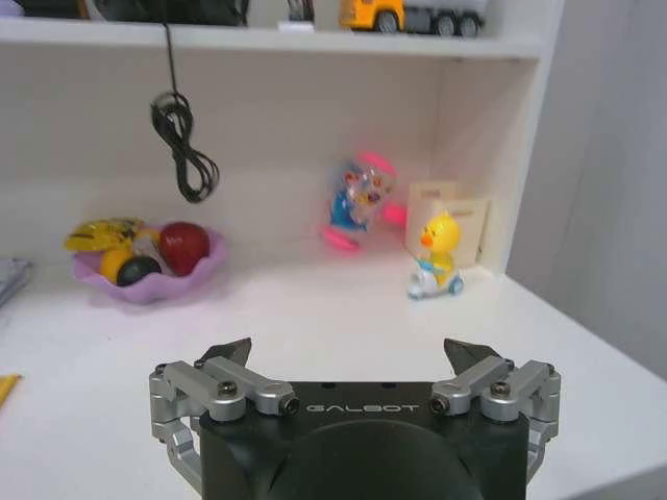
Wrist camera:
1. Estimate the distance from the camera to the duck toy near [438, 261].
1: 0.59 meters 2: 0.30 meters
1
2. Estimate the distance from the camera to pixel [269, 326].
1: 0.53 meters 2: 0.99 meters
1
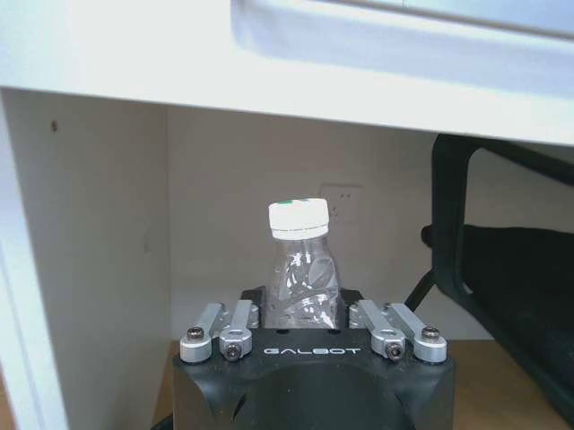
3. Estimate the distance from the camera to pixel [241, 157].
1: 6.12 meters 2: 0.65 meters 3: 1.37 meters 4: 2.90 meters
2
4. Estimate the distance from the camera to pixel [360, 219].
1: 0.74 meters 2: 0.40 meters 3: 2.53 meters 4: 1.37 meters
1
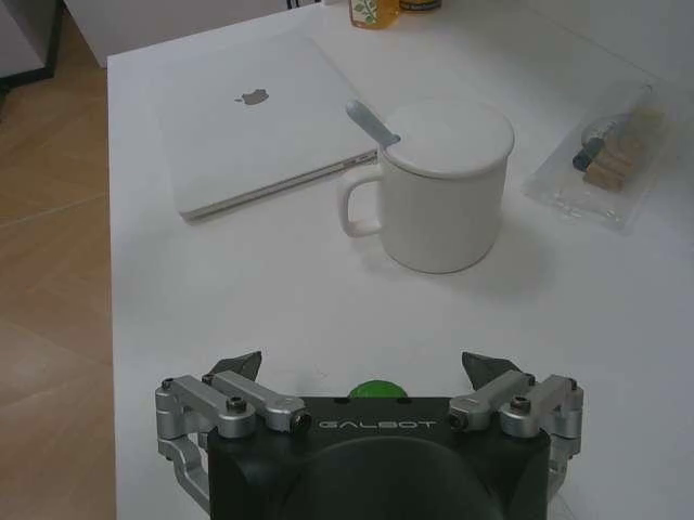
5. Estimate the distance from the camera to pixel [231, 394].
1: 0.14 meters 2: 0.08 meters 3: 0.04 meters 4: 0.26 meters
1
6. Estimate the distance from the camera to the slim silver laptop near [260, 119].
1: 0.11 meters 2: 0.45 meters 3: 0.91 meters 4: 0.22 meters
2
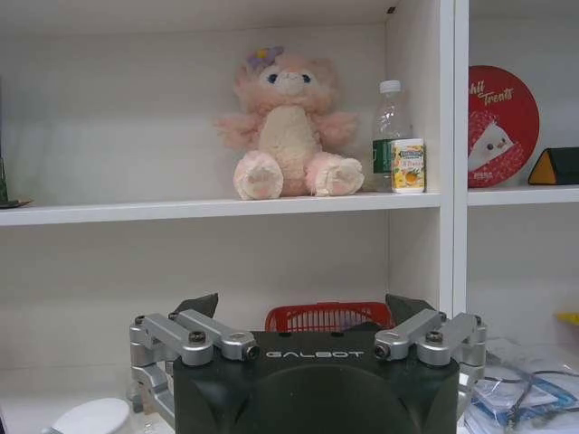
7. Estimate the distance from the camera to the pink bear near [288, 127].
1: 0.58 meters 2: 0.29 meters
1
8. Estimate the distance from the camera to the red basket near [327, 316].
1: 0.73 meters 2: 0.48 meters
1
